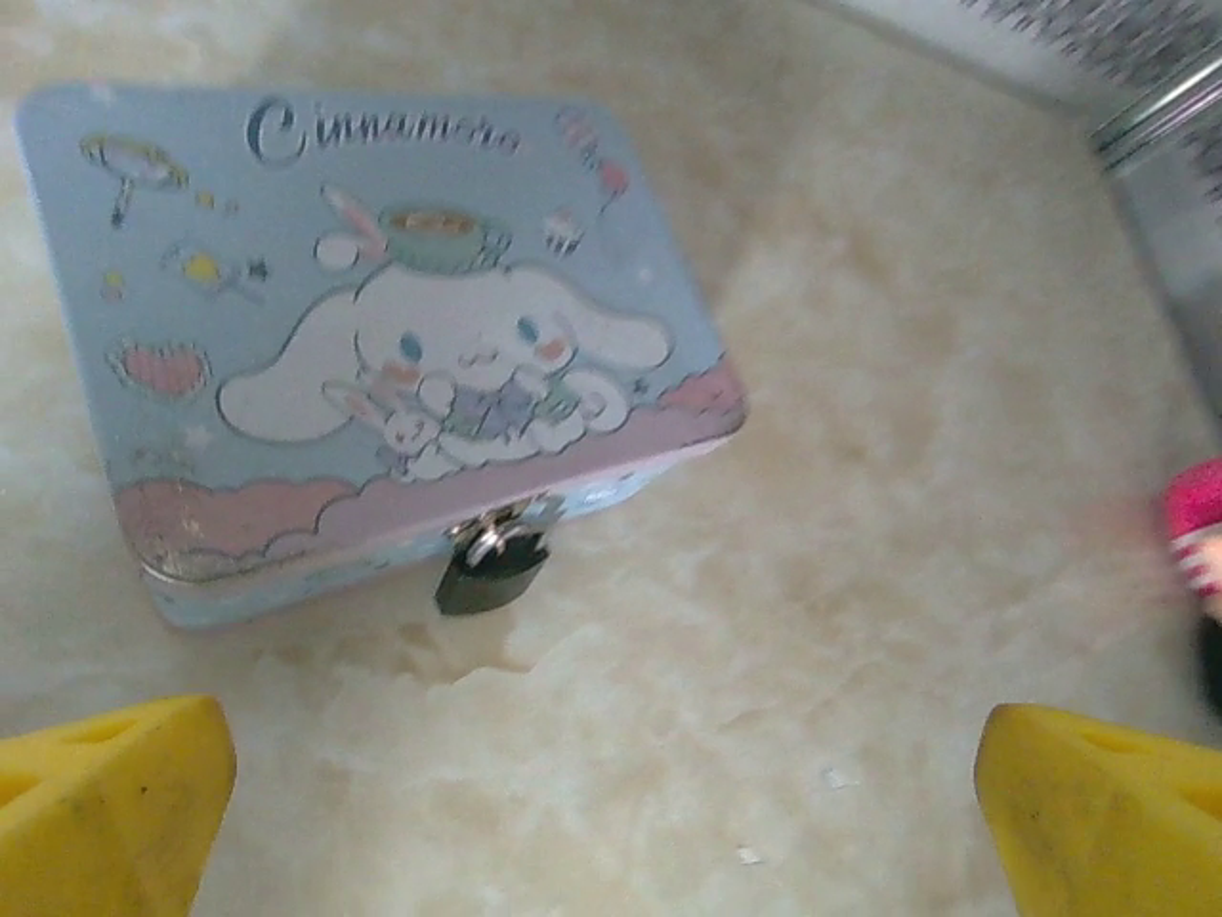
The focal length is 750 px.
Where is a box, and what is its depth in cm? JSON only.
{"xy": [384, 333], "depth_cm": 19.2}
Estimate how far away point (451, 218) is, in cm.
21.4
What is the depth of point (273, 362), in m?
0.176
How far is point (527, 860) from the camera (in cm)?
23.4
